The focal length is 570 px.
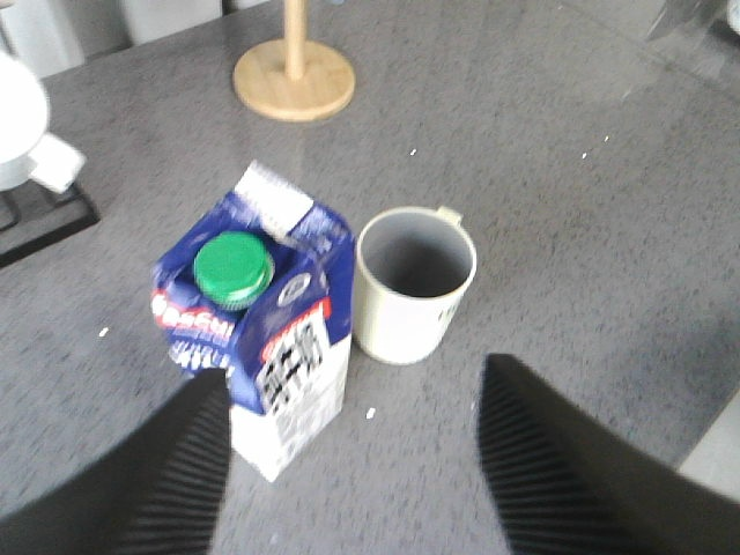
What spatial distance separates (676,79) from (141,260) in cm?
64.3

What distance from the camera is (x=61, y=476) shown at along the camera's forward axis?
0.367m

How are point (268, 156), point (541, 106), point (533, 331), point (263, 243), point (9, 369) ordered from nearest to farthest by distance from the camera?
point (263, 243), point (9, 369), point (533, 331), point (268, 156), point (541, 106)

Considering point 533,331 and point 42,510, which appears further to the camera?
point 533,331

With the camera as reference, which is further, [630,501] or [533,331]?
[533,331]

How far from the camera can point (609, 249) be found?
0.524m

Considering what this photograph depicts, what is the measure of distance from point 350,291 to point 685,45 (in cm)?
68.2

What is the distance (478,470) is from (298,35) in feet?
1.469

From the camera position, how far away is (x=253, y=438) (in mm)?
333

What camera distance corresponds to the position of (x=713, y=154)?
61.5 centimetres

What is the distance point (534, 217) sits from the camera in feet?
1.773

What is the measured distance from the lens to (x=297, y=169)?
0.556 meters

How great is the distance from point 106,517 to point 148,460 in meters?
0.013

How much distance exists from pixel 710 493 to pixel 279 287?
0.193 meters

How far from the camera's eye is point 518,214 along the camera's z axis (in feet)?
1.775

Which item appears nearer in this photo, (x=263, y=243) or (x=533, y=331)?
(x=263, y=243)

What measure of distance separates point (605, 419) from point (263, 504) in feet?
0.837

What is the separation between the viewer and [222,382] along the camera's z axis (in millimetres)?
109

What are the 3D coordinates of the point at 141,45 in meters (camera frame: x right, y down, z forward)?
(-0.257, -0.232, 0.642)

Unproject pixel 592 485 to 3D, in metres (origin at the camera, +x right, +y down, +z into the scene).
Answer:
(0.028, 0.030, 0.073)

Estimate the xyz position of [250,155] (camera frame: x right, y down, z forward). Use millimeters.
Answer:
(-119, -96, 561)

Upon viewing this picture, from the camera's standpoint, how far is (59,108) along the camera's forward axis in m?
0.573

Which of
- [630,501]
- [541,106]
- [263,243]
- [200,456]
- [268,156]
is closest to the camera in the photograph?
[630,501]
